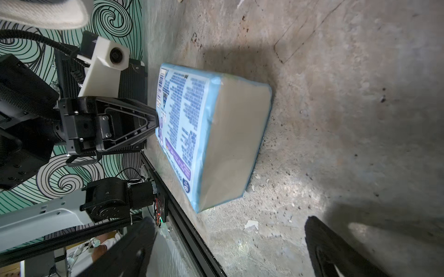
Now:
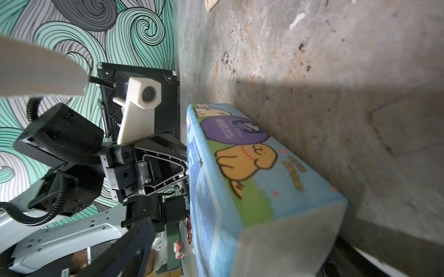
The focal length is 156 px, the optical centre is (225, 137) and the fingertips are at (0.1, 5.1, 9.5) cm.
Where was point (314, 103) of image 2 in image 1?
[250, 50]
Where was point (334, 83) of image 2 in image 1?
[259, 35]
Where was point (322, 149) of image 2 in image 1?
[255, 76]
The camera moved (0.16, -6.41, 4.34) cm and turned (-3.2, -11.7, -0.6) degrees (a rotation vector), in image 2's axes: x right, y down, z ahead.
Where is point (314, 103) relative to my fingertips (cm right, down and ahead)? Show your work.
Same point in image 1: (250, 50)
Lens distortion: small, but non-square pixels can throw off triangulation
Depth by eye ≈ 8.9 cm
Right of the camera ≈ 5.0 cm
Down from the camera ≈ -1.8 cm
Offset = (right, down, depth) − fingertips = (5.0, -1.8, 8.9) − (0.1, 5.1, 9.5) = (4.9, -6.9, -0.6) cm
If I closed now, would that point be between the fingertips? no
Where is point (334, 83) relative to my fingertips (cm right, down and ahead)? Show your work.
Same point in image 1: (259, 35)
Lens distortion: small, but non-square pixels can throw off triangulation
Depth by eye ≈ 7.9 cm
Right of the camera ≈ 5.5 cm
Down from the camera ≈ -2.5 cm
Offset = (right, down, depth) − fingertips = (5.5, -2.5, 7.9) − (0.1, 5.1, 9.5) = (5.4, -7.6, -1.6) cm
If I closed now, would that point be between the fingertips? no
